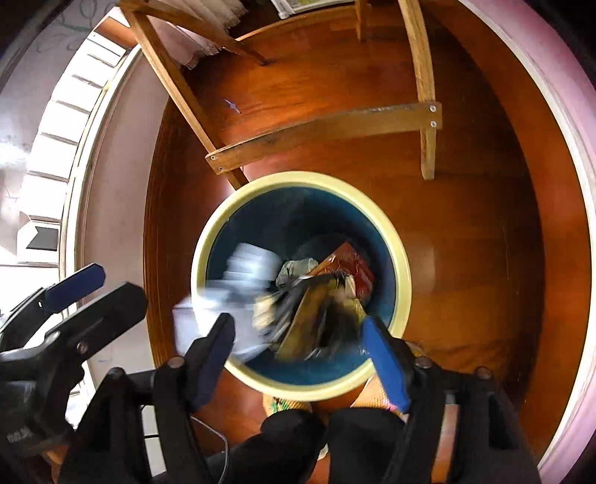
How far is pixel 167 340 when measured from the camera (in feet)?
1.954

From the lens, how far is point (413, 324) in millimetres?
390

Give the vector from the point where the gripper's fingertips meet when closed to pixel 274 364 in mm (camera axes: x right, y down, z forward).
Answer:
(-33, 102, 137)

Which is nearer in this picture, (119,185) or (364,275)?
(364,275)

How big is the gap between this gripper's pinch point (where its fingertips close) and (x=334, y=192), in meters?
0.131

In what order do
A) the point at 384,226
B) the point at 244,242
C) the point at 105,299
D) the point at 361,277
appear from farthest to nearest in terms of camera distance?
the point at 361,277
the point at 244,242
the point at 384,226
the point at 105,299

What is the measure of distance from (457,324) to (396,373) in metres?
0.398

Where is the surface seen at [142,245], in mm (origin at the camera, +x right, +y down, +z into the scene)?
(-454, -31, 549)

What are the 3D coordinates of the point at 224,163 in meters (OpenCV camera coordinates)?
(-0.137, -0.171, 0.380)

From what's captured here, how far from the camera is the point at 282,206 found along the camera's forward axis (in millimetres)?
289

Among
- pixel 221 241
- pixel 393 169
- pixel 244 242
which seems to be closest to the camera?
pixel 221 241

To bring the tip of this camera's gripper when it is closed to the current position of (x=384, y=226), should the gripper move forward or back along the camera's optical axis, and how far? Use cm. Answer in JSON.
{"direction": "forward", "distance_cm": 6.0}

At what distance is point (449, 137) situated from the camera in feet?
1.195

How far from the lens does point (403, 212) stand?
40.4 centimetres

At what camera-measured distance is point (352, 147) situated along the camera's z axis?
1.446ft

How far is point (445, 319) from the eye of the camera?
0.366 m

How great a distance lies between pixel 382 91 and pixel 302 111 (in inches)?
8.27

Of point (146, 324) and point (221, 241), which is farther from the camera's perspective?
point (146, 324)

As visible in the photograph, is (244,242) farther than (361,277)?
No

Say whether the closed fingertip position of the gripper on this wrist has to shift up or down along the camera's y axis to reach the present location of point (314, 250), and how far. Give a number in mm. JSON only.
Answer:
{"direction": "up", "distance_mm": 46}

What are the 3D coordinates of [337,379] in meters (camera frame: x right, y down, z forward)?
(0.040, 0.128, 0.209)

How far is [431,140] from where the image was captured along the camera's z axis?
301 mm

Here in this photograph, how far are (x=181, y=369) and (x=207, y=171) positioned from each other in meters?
0.628

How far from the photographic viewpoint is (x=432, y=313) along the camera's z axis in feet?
1.236

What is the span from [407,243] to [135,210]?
2.285 feet

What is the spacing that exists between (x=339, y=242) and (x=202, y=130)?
1.039 feet

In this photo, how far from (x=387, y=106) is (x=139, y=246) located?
67.7 cm
